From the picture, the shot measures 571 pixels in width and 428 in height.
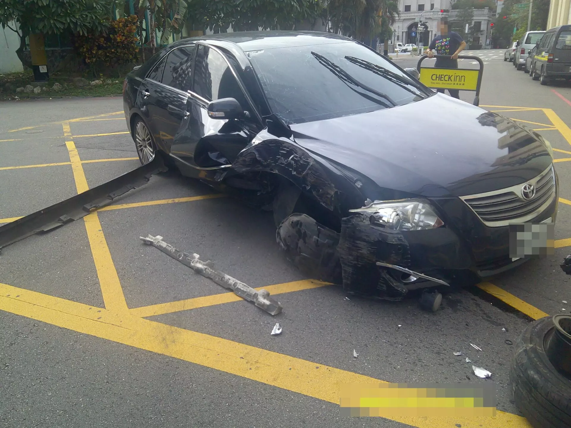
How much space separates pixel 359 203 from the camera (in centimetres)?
299

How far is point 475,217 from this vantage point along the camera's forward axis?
291 centimetres

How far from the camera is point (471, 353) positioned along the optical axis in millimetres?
2809

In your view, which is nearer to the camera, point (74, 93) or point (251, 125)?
point (251, 125)

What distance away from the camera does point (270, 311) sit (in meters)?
3.28

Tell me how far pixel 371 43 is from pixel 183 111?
33269 millimetres

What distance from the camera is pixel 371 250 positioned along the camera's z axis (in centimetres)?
293

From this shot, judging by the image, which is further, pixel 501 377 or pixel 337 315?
pixel 337 315

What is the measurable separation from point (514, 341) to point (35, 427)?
2644 mm

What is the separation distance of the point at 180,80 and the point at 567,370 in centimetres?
436

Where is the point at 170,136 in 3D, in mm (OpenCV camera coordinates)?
(-1195, -811, 5141)

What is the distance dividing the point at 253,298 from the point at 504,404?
1.67 meters

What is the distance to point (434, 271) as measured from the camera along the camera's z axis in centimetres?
294

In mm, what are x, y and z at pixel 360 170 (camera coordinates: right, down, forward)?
(463, -270, 3053)

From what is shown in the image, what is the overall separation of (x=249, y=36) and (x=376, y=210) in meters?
2.71

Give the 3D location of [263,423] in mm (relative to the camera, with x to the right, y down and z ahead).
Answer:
(-109, 1016, 2391)

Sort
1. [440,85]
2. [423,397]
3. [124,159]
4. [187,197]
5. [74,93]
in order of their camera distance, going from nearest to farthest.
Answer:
[423,397] < [187,197] < [124,159] < [440,85] < [74,93]

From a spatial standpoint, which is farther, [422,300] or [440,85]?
[440,85]

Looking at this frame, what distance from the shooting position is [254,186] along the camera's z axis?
3967mm

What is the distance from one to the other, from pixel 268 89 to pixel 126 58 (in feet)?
47.5

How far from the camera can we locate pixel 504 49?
6341 centimetres

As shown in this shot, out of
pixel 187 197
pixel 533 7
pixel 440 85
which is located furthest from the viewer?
pixel 533 7

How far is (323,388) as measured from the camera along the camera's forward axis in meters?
2.60
